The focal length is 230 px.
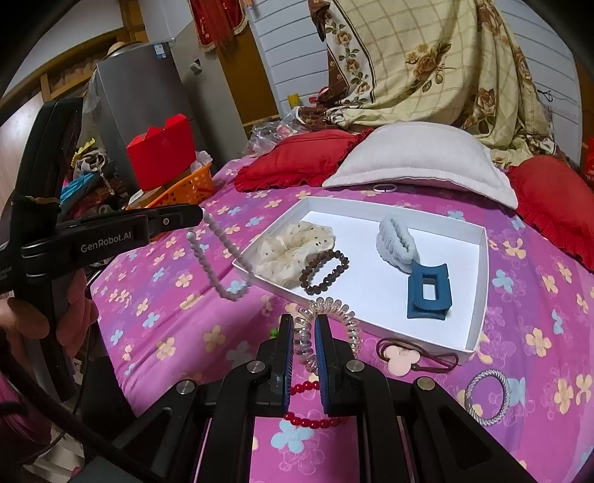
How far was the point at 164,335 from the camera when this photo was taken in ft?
0.98

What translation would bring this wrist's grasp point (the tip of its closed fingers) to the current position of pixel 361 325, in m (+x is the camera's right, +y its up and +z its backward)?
(0.064, -0.027, -0.099)

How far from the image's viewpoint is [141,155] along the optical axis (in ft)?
1.51

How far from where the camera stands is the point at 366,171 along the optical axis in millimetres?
446

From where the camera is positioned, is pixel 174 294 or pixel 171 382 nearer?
pixel 171 382

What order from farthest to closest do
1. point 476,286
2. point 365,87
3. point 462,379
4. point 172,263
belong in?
point 365,87 → point 172,263 → point 476,286 → point 462,379

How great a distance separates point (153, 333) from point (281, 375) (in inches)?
13.56

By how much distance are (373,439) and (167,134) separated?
2.256 ft

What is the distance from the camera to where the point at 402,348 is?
21.1 centimetres

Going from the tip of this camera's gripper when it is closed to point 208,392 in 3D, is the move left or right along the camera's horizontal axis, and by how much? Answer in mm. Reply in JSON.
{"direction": "left", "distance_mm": 31}

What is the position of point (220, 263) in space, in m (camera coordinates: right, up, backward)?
(-0.146, 0.002, -0.408)

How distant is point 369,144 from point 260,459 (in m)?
0.58

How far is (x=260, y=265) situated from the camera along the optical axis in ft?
1.05

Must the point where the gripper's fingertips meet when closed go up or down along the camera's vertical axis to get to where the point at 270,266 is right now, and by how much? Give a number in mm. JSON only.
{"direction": "up", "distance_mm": 33}

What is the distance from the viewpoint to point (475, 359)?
0.559 ft

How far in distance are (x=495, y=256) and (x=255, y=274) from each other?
0.36 meters

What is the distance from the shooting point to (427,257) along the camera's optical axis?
0.947ft

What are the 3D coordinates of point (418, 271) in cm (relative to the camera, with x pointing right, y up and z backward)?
(13.8, -0.9, -24.0)

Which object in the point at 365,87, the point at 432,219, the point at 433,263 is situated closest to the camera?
the point at 433,263

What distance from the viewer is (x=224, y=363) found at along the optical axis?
0.826ft

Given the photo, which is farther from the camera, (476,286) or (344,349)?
(476,286)

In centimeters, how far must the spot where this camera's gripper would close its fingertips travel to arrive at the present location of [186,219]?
11.9

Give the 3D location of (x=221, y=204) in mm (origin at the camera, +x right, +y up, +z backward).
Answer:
(-226, 173, -628)

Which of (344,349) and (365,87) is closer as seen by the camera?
(344,349)

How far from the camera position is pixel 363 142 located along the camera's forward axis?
0.49m

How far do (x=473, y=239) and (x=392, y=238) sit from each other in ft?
0.49

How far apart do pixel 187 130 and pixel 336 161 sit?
431 millimetres
